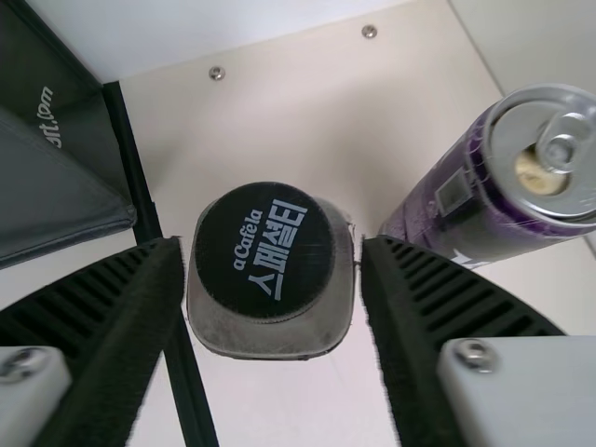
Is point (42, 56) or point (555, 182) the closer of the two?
point (555, 182)

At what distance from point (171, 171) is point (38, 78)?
10.2cm

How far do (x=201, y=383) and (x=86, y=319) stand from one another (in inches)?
7.24

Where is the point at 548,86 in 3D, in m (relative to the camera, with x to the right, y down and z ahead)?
(0.091, -0.050, 0.131)

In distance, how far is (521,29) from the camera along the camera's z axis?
291 mm

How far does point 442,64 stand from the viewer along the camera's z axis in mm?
319

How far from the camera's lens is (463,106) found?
307 mm

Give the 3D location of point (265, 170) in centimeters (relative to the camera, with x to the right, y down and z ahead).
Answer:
(-2.5, -4.0, 28.4)

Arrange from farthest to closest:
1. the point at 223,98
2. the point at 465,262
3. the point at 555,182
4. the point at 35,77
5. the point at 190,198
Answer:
the point at 223,98 → the point at 190,198 → the point at 35,77 → the point at 465,262 → the point at 555,182

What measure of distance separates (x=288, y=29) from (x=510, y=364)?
0.325 m

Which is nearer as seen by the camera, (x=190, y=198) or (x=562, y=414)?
(x=562, y=414)

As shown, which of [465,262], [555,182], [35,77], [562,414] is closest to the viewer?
[562,414]

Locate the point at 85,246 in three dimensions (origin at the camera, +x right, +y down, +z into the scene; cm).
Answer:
(-15.4, 1.7, 26.2)

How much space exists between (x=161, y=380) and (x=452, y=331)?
221 millimetres

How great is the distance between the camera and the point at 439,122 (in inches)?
11.90

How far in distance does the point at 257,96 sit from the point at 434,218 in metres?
0.195

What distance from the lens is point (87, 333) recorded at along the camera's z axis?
0.248 ft

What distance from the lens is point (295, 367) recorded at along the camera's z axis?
24.5 centimetres

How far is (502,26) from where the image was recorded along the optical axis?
0.992 ft

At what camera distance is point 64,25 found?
245 mm

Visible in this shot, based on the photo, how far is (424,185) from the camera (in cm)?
17.9

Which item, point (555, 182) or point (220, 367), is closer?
point (555, 182)

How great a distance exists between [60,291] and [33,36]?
20.9cm
